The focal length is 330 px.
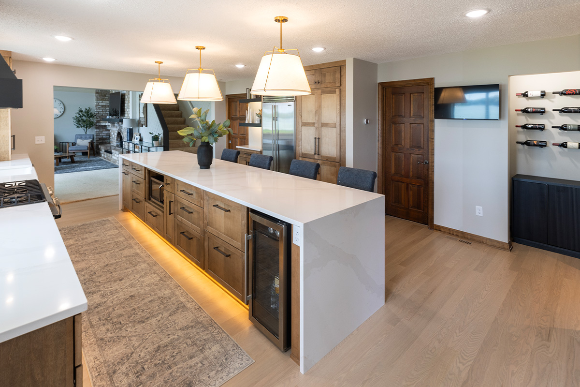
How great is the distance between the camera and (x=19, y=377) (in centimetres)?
96

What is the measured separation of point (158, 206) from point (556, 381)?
3.77 meters

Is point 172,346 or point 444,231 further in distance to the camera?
point 444,231

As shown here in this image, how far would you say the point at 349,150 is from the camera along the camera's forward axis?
15.3 feet

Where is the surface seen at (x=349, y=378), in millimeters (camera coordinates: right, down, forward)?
(343, 1067, 1910)

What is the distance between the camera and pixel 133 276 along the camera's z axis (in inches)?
120

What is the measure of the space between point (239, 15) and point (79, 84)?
4096 millimetres

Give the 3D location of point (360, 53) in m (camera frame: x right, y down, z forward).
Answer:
(0.91, -1.79, 4.23)

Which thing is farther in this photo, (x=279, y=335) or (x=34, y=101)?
(x=34, y=101)

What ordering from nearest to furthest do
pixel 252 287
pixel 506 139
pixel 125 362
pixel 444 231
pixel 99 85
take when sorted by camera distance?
pixel 125 362 → pixel 252 287 → pixel 506 139 → pixel 444 231 → pixel 99 85

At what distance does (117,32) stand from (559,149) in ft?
16.4

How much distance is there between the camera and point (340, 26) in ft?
10.1

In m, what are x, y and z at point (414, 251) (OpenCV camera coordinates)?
(1.41, 0.66, 3.75)

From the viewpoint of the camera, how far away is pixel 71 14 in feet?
9.09

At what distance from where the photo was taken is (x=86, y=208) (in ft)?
17.5

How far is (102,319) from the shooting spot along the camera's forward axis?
7.89 feet

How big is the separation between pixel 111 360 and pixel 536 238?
171 inches

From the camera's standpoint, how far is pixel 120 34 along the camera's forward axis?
133 inches

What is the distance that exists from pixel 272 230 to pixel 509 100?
328cm

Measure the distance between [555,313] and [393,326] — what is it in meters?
1.30

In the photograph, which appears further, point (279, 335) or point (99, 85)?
point (99, 85)

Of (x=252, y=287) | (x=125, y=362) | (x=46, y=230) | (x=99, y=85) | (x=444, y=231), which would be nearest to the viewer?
(x=46, y=230)

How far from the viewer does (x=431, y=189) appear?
454cm
